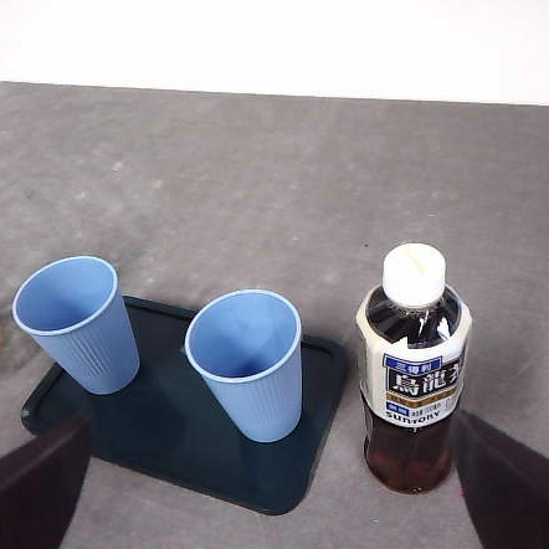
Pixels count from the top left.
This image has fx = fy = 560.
When resizing the outline of the white cap at (414, 270) to match the bottle at (414, 319), would a scale factor above 1 be an error? Answer: No
Would swinging the camera right bring the white cap at (414, 270) closer to the middle of the image? Answer: Yes
